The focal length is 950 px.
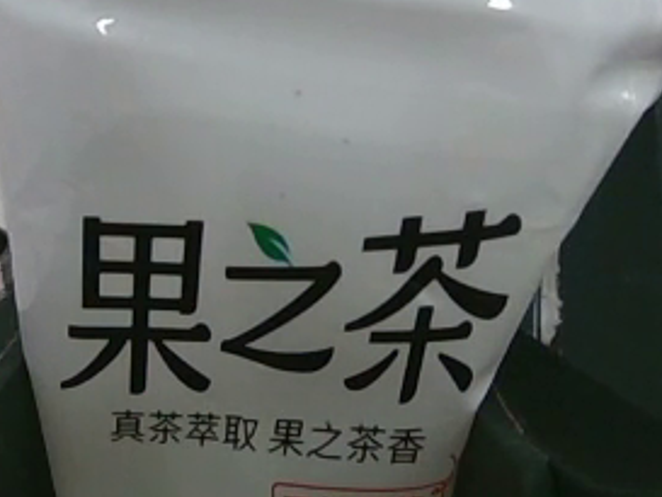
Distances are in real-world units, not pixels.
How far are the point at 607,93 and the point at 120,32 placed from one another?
0.04 m

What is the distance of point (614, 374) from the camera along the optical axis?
0.40 metres

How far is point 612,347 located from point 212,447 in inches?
13.12

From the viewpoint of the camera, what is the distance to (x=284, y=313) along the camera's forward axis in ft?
0.28

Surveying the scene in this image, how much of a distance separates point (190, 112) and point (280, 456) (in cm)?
3.6

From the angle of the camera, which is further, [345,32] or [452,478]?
[452,478]

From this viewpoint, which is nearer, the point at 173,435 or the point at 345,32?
the point at 345,32

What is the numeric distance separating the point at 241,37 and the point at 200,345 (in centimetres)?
2.9

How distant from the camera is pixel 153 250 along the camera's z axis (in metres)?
0.08

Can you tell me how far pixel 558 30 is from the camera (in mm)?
74

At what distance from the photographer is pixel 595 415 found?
0.09 metres

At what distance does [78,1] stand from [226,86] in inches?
0.53

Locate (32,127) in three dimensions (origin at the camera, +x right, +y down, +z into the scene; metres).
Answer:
(-0.025, -0.010, 0.079)

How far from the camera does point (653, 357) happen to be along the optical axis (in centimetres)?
40.6

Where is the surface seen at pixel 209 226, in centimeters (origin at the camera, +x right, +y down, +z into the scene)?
(-1.0, -0.2, 8.0)

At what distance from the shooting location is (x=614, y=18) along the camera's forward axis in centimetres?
7.6

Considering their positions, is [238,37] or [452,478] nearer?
[238,37]

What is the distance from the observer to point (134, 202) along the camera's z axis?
8.0 centimetres

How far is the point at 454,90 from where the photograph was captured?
75 mm

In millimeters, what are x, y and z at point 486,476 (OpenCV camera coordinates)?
(13, 19, 82)
